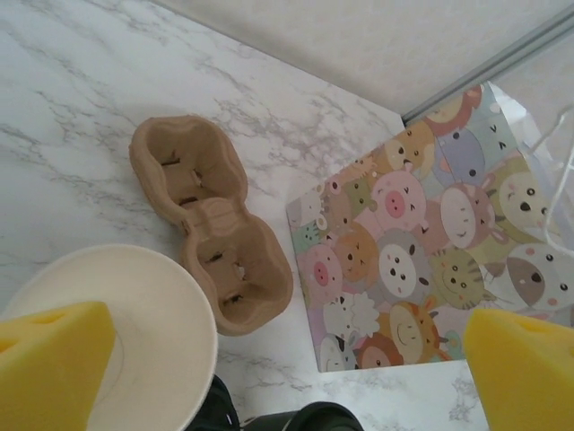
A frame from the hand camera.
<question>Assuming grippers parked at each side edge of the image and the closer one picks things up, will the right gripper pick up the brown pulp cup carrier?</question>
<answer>no</answer>
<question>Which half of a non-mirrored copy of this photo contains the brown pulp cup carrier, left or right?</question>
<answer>left</answer>
